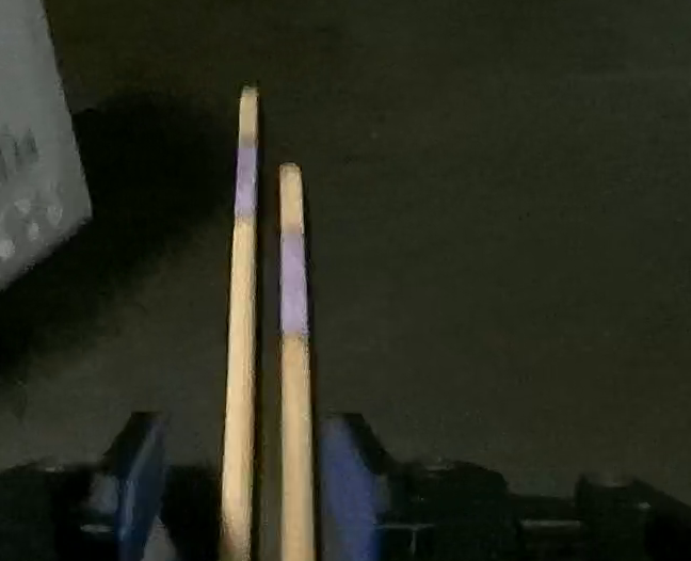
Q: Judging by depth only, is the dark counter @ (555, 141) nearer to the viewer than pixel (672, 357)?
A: no
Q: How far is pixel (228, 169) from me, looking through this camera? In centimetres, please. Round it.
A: 26 cm
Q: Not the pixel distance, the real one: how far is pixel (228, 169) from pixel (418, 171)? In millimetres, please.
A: 62 mm
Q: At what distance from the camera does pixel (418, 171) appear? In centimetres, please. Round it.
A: 25 cm
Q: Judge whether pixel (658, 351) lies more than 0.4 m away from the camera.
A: no
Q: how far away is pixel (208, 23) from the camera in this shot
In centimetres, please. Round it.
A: 33 cm
